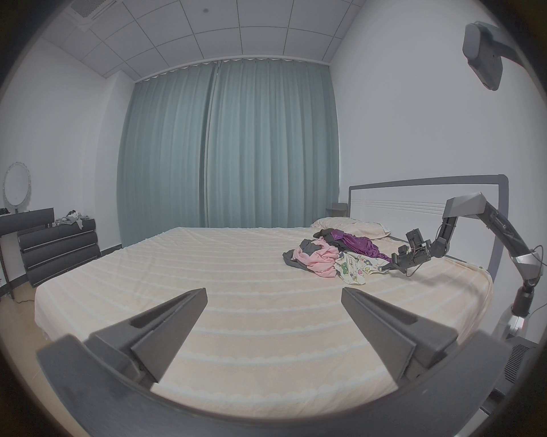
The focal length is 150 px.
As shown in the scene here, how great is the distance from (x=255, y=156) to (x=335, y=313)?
5.744 ft

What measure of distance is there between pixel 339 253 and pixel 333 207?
1.384 metres

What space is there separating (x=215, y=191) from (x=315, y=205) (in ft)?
4.246

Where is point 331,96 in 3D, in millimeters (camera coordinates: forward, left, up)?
(1677, -850, 1764)

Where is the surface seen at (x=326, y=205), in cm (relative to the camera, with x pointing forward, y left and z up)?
(194.6, -73.8, 17.5)

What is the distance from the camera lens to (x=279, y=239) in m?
1.091

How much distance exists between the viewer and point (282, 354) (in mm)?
223

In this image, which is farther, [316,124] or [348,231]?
[316,124]

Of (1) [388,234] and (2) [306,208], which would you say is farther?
(2) [306,208]

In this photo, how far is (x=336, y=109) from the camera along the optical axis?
1.703m

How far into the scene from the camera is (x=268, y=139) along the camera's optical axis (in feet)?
5.590

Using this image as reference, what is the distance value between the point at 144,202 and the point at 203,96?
5.559ft

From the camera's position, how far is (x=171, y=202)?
1.694 metres

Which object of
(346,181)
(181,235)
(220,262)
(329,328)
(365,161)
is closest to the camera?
(329,328)

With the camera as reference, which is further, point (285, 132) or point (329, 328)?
point (285, 132)

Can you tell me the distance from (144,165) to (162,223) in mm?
888

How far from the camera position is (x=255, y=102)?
5.350ft

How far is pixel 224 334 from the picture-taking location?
26.9 cm

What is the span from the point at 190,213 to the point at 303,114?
1.968 meters

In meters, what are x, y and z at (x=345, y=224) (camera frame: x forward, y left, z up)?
(1.094, -0.572, -0.052)

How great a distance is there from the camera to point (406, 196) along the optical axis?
2.676 feet

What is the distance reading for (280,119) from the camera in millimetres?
1679

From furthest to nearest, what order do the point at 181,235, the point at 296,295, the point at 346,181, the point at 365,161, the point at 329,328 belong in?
the point at 346,181 → the point at 365,161 → the point at 181,235 → the point at 296,295 → the point at 329,328
